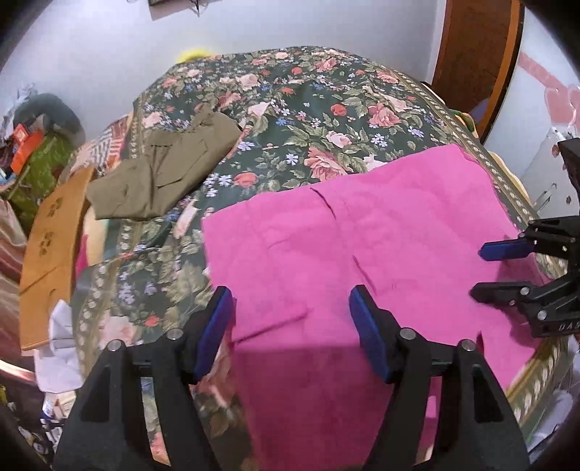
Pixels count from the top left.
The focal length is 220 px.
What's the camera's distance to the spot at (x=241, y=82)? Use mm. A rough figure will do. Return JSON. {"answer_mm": 442}
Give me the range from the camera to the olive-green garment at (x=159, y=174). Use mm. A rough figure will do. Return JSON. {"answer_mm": 352}
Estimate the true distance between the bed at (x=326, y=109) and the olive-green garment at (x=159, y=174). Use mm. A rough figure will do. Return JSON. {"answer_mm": 314}
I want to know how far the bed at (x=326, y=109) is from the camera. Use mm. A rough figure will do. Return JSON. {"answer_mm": 300}
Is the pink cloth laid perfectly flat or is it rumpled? Rumpled
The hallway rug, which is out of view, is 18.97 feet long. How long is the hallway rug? The hallway rug is 18.97 feet long.
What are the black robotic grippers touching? A pink cloth item
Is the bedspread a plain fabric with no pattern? No, it's patterned.
